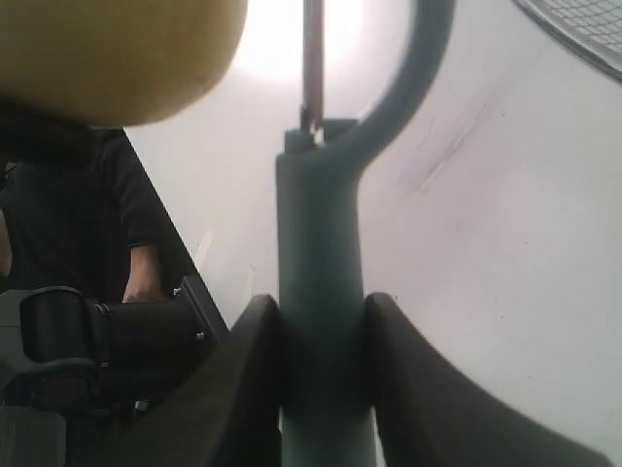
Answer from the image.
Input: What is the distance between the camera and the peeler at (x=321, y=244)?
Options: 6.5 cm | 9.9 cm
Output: 9.9 cm
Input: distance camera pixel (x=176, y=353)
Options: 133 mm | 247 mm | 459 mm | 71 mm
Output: 459 mm
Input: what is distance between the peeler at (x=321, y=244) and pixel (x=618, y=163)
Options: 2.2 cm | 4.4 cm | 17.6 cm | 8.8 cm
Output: 17.6 cm
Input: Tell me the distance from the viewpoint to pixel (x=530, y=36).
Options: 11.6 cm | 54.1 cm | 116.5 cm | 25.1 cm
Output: 25.1 cm
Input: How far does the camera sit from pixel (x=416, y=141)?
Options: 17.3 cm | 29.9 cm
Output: 29.9 cm
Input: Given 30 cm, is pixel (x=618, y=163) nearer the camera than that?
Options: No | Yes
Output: Yes
